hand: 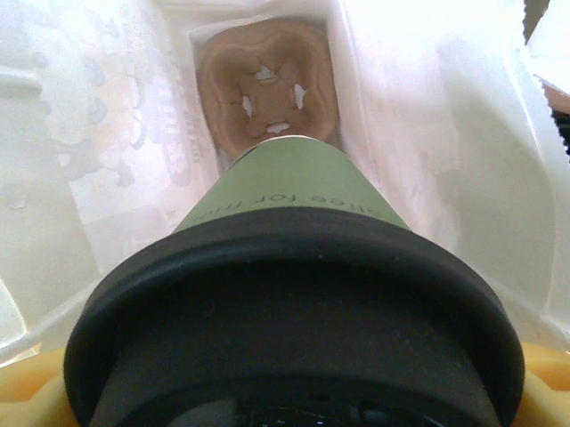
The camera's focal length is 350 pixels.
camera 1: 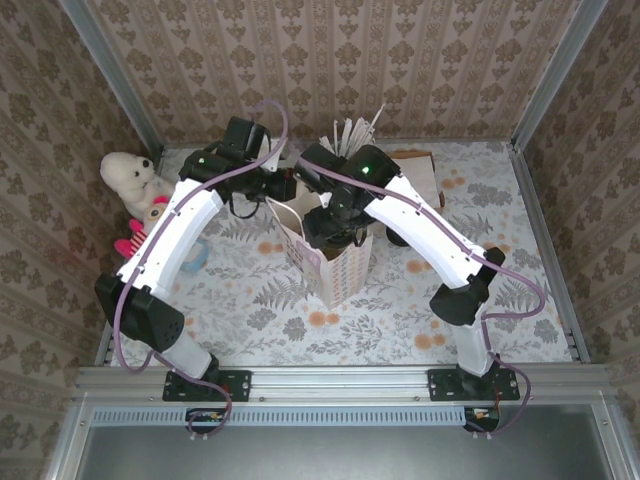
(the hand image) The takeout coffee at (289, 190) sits 6.9 cm from the camera.
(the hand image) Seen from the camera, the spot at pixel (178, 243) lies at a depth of 5.4 cm.
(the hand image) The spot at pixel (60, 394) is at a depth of 6.1 cm.
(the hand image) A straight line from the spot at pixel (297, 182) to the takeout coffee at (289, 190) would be 0.6 cm long.
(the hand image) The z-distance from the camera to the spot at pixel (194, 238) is 5.3 cm.
